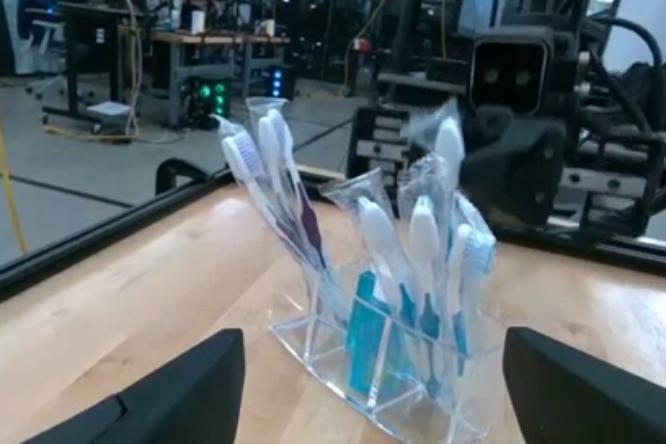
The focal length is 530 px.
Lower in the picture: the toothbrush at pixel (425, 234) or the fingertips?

The fingertips

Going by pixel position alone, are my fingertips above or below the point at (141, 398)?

Above

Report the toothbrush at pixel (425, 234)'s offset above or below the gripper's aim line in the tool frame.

Down: 1.0 inches

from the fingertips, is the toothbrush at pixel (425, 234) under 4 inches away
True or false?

False

